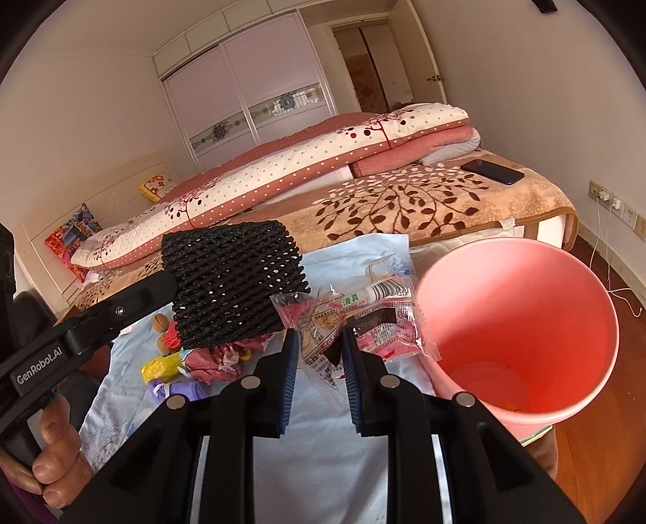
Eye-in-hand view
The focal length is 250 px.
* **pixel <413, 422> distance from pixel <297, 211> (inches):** 21.0
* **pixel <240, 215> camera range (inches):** 27.2
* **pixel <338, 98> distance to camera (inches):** 93.6
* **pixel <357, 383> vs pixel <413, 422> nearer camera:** pixel <413, 422>
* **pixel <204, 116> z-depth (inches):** 85.6
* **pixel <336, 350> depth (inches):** 4.6
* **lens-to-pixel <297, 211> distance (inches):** 21.7
